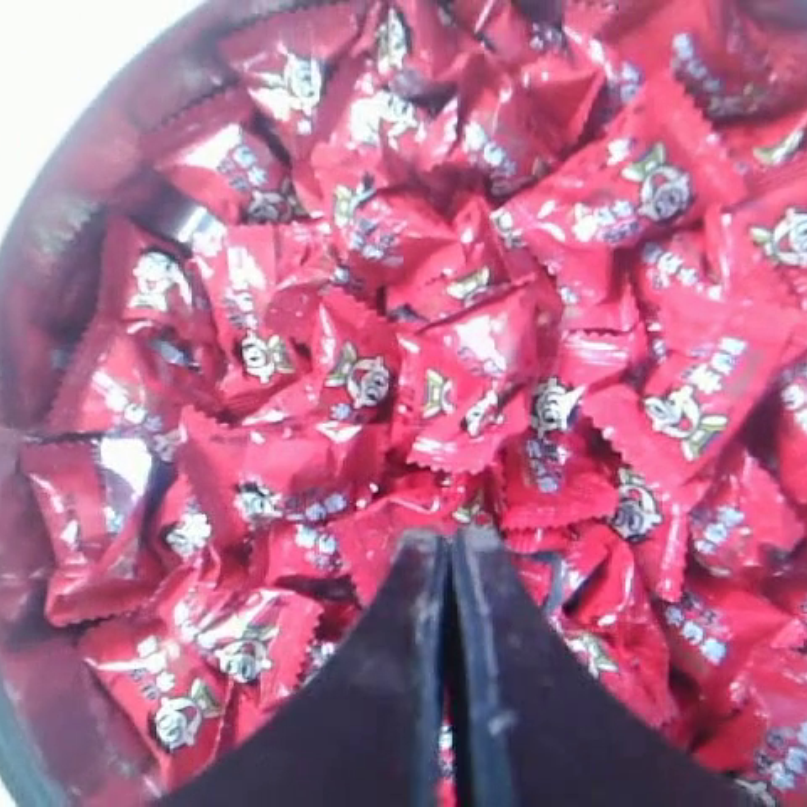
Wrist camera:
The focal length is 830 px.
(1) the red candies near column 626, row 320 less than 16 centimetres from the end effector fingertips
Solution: Yep.
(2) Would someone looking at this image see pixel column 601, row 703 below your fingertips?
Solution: Yep.
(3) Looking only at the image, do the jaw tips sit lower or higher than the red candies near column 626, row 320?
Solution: Lower.
